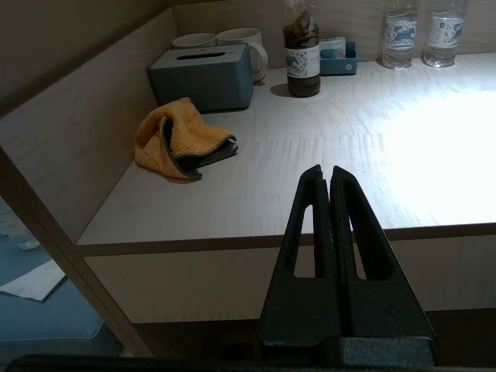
From this view, does the cloth at (179, 143) appear wider than 5 cm? Write 1 for yes and 0 for no.
Answer:
1
which way does the cloth at (179, 143) move in the image to get to the small blue tray at (342, 66), up or down?
Answer:
up
In this image, would the dark bottle be right or left of the cloth at (179, 143)?
Answer:
right
Answer farther or closer: relative to the camera, which way must the small blue tray at (342, 66) move to reach the cloth at (179, 143)?
Answer:
closer
In the frame, which way do you look from the cloth at (179, 143) to find the dark bottle: down or up?
Answer:
up
Relative to the cloth at (179, 143), tell me if the small blue tray at (342, 66) is right or left in the image.
Answer:
right
